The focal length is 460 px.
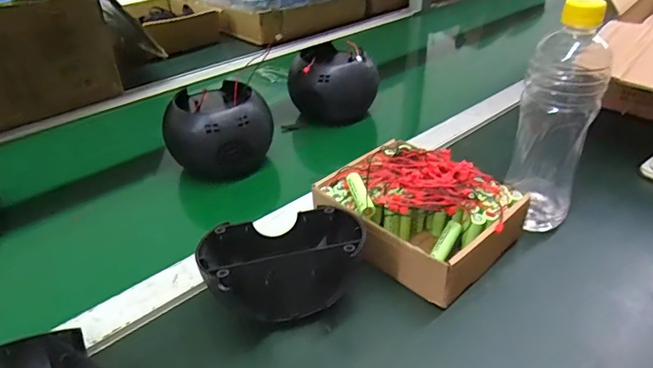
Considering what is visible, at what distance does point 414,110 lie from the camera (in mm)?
1307

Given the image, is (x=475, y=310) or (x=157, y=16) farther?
(x=157, y=16)

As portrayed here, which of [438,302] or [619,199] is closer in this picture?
[438,302]

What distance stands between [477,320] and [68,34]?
0.69 meters

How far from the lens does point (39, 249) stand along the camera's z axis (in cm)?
55.9

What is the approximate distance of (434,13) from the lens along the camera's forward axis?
1.18m

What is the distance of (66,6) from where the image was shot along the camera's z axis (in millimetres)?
685

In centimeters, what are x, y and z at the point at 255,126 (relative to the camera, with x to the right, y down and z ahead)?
(-8.4, -6.9, 54.9)

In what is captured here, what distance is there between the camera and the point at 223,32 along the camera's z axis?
3.352 feet

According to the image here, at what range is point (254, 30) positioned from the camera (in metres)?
0.95

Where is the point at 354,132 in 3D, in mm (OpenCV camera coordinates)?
(44, -83, 744)

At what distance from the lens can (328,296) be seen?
37.1 centimetres

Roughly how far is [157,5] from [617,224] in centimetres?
97.2

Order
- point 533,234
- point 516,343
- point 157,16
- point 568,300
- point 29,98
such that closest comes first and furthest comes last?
1. point 516,343
2. point 568,300
3. point 533,234
4. point 29,98
5. point 157,16

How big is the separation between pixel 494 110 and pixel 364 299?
16.06 inches

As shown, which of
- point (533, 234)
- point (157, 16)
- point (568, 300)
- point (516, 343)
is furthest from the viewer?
point (157, 16)

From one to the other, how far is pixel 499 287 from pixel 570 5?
0.805 ft

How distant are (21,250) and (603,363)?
606mm

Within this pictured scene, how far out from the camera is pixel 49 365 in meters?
0.34

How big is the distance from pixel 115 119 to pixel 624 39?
68.7 cm

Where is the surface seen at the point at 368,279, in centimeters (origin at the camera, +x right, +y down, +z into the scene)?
(3.8, 8.7, 42.3)

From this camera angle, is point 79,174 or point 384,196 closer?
point 384,196

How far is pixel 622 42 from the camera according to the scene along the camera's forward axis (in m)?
0.60
